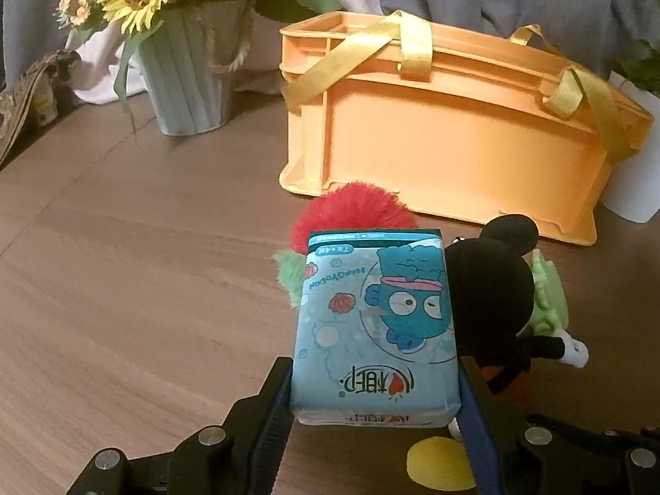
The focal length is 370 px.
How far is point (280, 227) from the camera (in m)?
0.28
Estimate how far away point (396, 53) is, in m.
0.21
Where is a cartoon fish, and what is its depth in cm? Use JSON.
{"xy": [408, 313], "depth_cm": 11.6}
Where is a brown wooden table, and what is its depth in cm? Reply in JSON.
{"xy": [95, 296], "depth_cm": 21.0}
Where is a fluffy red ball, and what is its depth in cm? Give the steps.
Location: (355, 211)
Opposite edges: (293, 226), (400, 201)
Apparent span = √((400 - 293)² + (226 - 201)²) = 110 px
True span ≈ 5.9 cm
Depth = focal length × true span / apparent span = 370 × 5.9 / 110 = 19.8 cm
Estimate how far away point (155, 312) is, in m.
0.21
